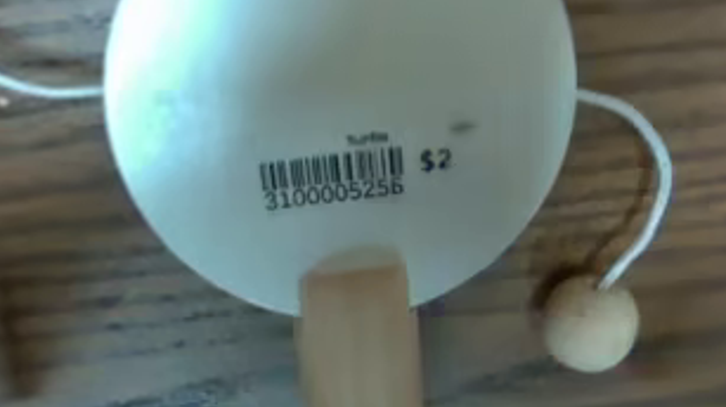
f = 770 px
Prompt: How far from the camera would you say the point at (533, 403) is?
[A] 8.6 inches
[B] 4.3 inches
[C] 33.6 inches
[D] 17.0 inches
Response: B

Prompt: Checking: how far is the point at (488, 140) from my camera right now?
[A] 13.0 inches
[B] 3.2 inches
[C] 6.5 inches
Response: B

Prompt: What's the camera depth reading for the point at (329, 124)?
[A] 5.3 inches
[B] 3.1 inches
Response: B

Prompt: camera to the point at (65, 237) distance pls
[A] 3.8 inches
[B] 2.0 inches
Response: A

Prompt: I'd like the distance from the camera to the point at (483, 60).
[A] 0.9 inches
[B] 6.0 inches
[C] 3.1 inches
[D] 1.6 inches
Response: C

